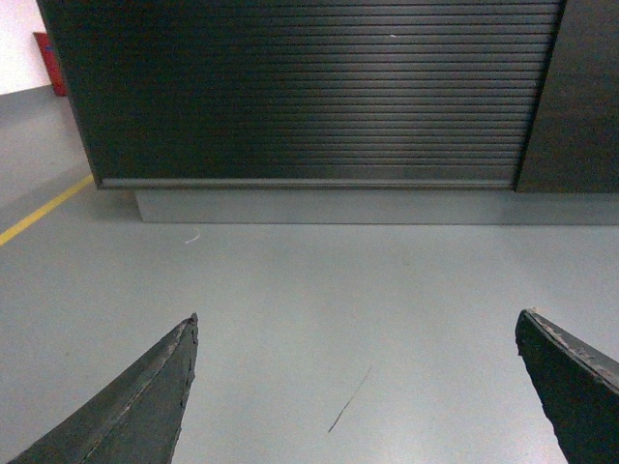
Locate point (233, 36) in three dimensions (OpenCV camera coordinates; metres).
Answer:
(-0.221, -0.539, 1.022)

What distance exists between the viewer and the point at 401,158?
1161mm

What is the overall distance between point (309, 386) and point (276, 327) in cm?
22.3

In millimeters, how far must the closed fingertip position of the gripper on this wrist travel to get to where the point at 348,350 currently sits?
854

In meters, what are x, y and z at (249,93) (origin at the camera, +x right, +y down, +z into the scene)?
(-0.191, -0.409, 1.082)

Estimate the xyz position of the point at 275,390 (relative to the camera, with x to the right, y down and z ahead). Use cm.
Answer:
(-8.6, 30.9, 79.5)

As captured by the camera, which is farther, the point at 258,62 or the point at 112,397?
the point at 258,62

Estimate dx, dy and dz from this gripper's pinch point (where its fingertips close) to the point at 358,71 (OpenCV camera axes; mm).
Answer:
(102, -480, 948)

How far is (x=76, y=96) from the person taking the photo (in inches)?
44.60

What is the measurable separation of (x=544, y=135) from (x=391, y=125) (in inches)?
16.82

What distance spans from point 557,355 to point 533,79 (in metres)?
1.176

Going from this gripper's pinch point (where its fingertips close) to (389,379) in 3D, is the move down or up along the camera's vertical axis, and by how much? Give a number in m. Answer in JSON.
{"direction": "down", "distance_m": 0.272}

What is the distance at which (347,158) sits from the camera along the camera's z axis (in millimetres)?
1172

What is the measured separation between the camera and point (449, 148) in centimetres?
114.0

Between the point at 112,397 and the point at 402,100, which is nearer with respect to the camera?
the point at 112,397

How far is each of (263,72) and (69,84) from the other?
576 millimetres

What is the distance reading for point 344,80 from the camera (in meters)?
1.065

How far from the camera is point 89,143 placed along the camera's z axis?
1.196 metres

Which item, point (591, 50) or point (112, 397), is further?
point (591, 50)

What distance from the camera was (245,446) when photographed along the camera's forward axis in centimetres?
67.4

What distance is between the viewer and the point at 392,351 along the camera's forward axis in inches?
35.69

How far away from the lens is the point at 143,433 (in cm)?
7.5

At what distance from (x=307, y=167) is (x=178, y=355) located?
1.140 metres

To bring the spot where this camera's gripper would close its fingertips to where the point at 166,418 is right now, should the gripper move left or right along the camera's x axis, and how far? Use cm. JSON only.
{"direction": "left", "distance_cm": 4.2}
